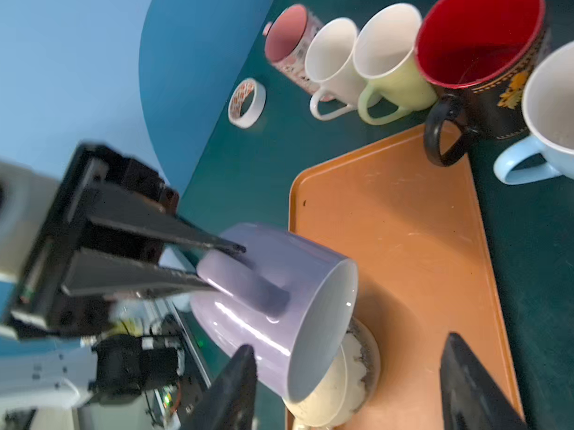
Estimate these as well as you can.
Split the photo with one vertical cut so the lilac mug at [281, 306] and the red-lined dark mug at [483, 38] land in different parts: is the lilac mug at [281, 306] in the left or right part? left
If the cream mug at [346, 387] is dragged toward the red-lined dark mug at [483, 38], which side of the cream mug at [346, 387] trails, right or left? left
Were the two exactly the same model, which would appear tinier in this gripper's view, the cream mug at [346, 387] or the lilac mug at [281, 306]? the cream mug
